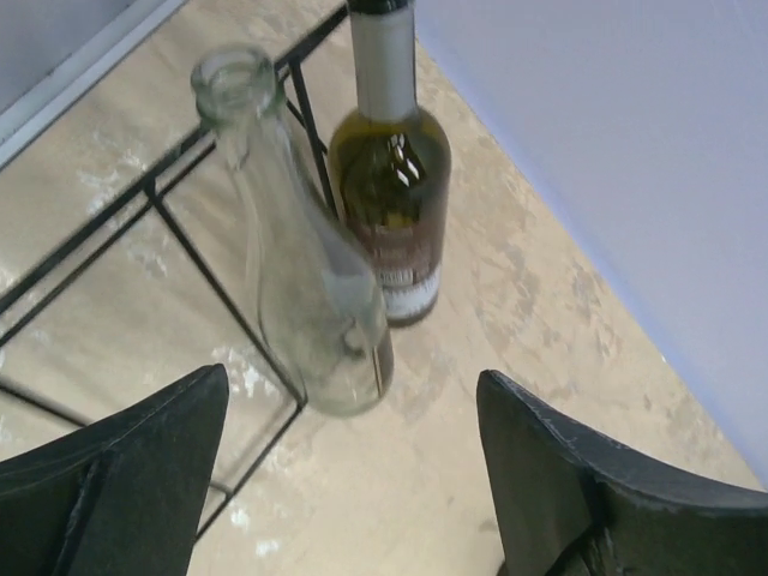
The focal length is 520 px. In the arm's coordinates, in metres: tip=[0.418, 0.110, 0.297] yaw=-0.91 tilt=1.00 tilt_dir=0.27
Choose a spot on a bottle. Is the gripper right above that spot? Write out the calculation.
Bottle: pixel (390, 153)
Going straight down, the gripper lands at: (175, 337)
Gap right in the image ~ 0.076 m
Gap up in the image ~ 0.104 m
Image right, in the arm's axes = (cos(yaw), sin(yaw)) = (cos(-0.91), sin(-0.91)) = (0.614, -0.790)
Image up, in the arm's axes = (-sin(yaw), cos(yaw)) = (0.790, 0.614)
Move = gap right * image right + gap up * image up = 0.076 * (0.614, -0.790) + 0.104 * (0.790, 0.614) = (0.129, 0.004) m
New position = tip + move = (0.418, 0.110) + (0.129, 0.004) = (0.547, 0.114) m
Length of the move = sqrt(0.129**2 + 0.004**2) = 0.129 m
Lined up (within 0.02 m)? 0.129 >= 0.02, so no
